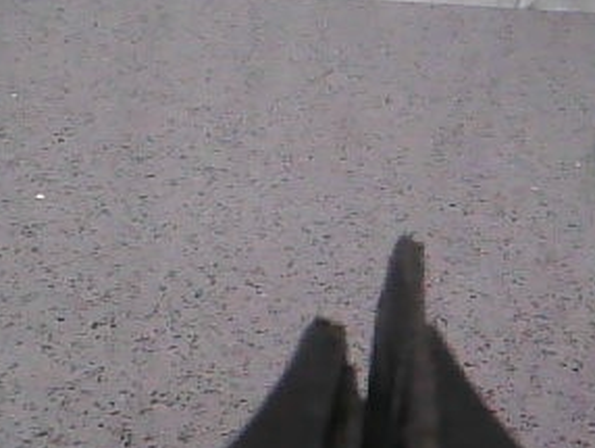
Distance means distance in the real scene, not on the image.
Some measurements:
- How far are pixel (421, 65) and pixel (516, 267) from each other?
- 21.9 cm
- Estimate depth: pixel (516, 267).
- 46.9 cm
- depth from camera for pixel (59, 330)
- 41.6 cm
